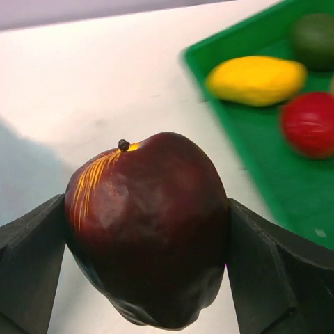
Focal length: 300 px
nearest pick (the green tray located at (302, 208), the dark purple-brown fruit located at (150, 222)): the dark purple-brown fruit
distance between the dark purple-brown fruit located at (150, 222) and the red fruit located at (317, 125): 0.279 metres
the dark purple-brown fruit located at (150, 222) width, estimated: 0.067 metres
